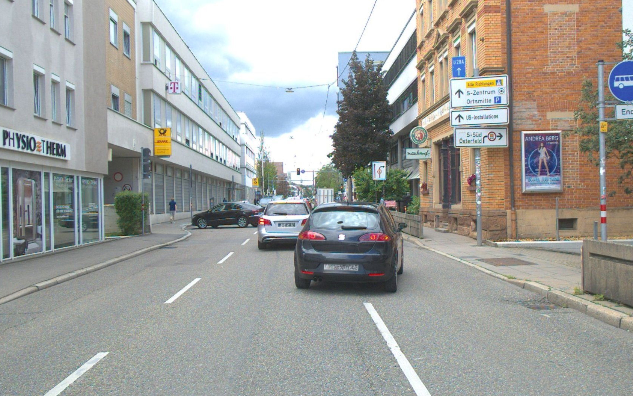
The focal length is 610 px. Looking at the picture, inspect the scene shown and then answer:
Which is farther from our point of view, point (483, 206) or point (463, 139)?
point (483, 206)

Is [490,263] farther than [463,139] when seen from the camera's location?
No

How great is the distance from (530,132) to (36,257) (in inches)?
599

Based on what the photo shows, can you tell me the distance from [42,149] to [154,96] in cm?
2143

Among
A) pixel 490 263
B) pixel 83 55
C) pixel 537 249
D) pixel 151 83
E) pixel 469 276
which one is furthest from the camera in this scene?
pixel 151 83

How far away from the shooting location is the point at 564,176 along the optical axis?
1936cm

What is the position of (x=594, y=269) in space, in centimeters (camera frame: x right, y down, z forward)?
(410, 100, 892)

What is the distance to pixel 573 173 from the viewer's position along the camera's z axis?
766 inches

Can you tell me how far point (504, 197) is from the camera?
1932 centimetres

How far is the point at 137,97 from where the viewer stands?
3744 centimetres

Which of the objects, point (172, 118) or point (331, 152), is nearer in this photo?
point (172, 118)

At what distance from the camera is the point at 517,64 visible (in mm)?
19092

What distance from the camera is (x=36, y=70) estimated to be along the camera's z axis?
693 inches

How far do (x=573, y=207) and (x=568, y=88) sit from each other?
11.9 ft

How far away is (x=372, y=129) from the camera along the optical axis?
4713 centimetres

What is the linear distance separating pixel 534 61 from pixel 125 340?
16.5 metres

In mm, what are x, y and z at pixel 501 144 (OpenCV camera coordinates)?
(5737, -1597, 18816)

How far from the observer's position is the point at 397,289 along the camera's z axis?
9663 millimetres

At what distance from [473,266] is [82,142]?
1426 centimetres

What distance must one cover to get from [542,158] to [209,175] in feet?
155

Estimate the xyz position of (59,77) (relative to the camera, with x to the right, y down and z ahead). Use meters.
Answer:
(-8.17, -3.65, 19.34)

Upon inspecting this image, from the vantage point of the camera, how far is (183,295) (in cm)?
1017

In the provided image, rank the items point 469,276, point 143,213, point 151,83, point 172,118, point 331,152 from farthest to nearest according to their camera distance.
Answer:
point 331,152 > point 172,118 > point 151,83 > point 143,213 > point 469,276
